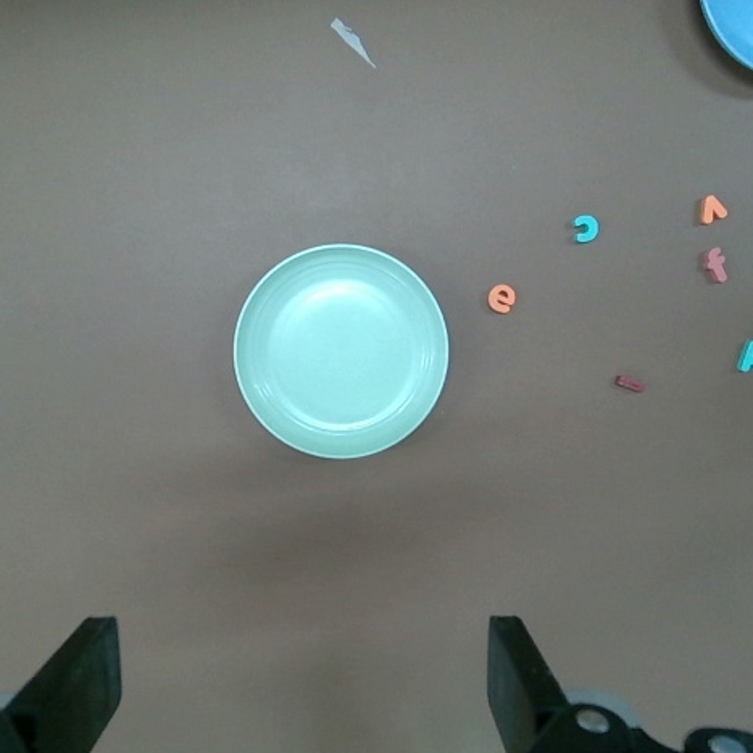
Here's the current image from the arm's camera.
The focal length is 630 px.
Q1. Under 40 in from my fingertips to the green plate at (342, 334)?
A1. yes

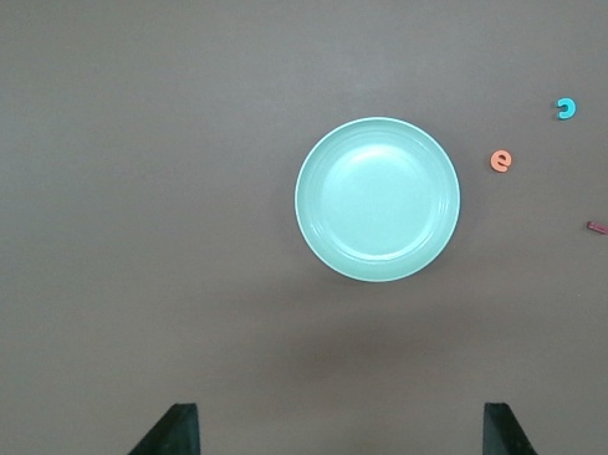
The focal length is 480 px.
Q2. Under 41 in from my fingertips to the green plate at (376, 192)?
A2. yes

